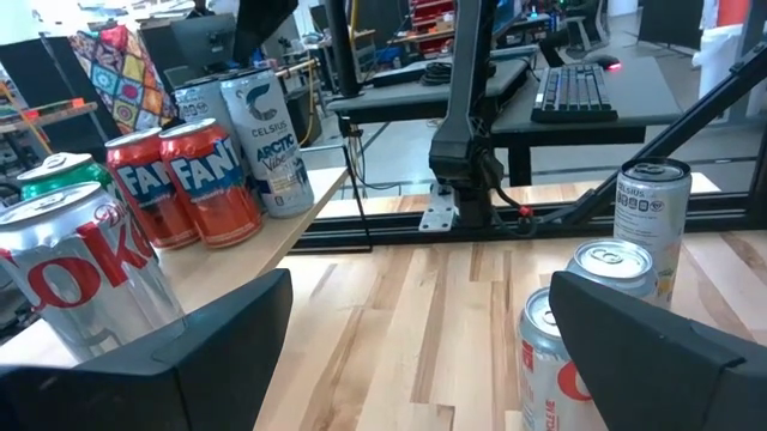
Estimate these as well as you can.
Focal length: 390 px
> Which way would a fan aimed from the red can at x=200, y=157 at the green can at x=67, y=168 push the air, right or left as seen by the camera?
Left
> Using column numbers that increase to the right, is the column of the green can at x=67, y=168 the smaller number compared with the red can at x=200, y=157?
Yes
